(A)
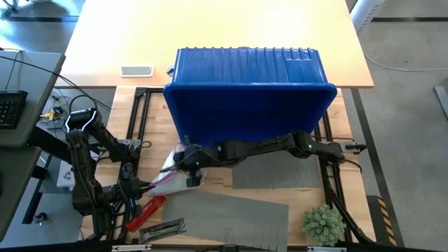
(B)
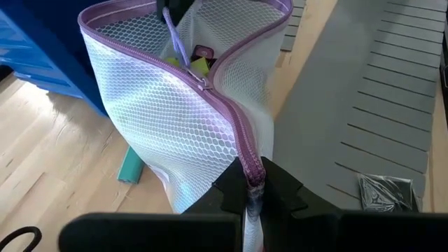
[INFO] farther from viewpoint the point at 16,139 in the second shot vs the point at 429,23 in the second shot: The point at 429,23 in the second shot.
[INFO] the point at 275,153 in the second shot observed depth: 12 in.
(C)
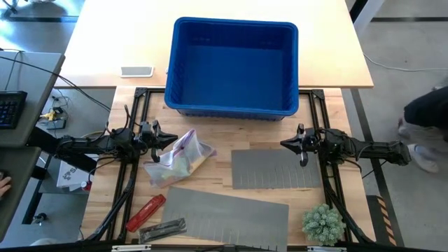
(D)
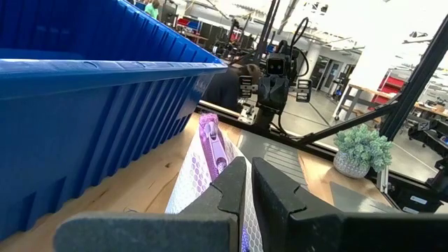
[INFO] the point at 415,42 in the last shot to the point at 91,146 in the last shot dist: 215 in.
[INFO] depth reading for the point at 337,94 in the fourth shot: 190 in.
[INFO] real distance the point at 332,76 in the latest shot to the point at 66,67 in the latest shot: 210 in.
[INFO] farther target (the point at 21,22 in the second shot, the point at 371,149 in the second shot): The point at 371,149 in the second shot.
